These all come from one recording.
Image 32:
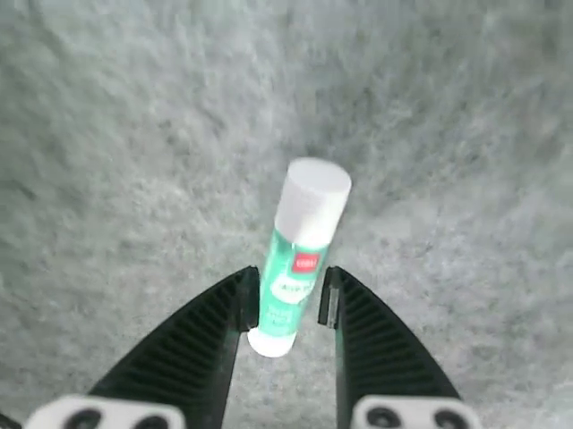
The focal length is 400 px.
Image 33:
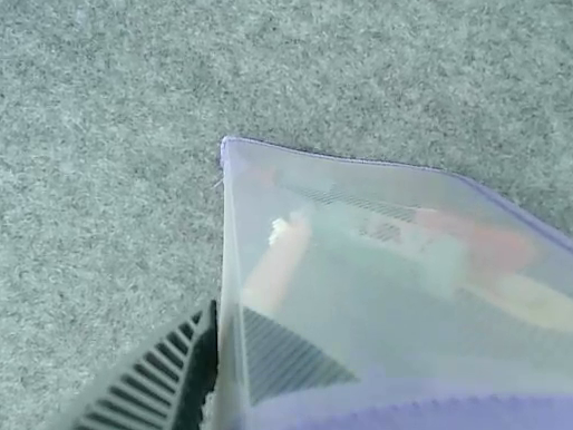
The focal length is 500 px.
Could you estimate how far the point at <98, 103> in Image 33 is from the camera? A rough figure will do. 26 cm or so.
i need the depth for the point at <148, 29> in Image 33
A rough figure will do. I'd estimate 27 cm.
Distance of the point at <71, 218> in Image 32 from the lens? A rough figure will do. 15 cm, roughly.
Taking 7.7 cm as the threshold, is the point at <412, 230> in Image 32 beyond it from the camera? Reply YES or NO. YES.
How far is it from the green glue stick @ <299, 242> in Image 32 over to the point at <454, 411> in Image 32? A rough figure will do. They're about 7 cm apart.
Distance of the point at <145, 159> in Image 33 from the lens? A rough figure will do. Somewhere near 26 cm.
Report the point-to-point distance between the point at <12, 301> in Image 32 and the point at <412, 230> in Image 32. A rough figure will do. It comes to 17 cm.
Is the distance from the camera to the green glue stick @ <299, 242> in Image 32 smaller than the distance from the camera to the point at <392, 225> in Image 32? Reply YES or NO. YES.
